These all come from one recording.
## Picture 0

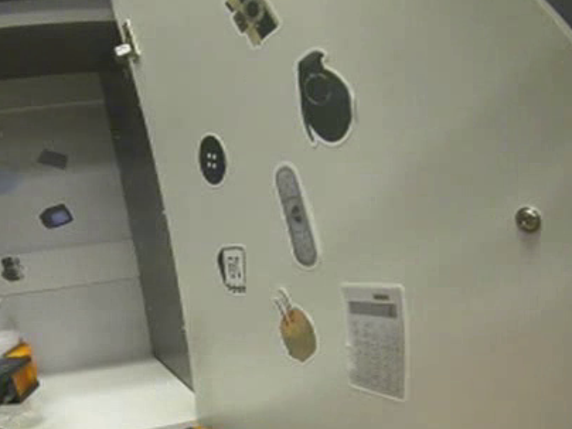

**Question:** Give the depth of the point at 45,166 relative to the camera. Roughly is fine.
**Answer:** 62 centimeters

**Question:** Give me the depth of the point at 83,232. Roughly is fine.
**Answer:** 65 centimeters

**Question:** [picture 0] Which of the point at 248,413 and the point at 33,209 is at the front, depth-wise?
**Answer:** the point at 248,413

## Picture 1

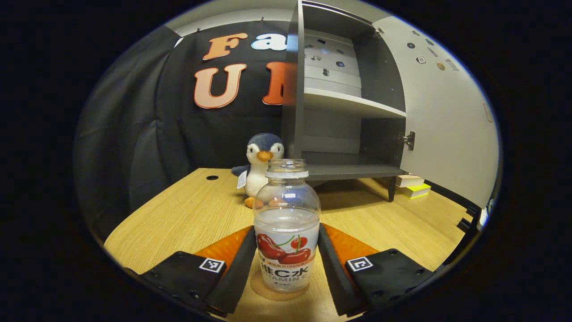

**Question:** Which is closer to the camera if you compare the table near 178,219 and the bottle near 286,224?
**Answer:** the bottle

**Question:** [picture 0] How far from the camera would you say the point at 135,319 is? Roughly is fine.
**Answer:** 69 centimeters

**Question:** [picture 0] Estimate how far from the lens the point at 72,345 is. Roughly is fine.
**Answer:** 62 centimeters

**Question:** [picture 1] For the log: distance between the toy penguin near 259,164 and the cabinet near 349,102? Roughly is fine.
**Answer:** 30 centimeters

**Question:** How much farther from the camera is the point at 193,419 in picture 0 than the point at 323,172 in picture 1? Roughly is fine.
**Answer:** 9 centimeters

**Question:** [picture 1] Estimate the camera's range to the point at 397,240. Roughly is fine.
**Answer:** 21 centimeters

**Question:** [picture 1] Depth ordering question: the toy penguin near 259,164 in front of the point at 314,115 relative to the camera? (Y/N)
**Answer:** Y

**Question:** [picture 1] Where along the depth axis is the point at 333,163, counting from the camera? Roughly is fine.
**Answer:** 40 centimeters

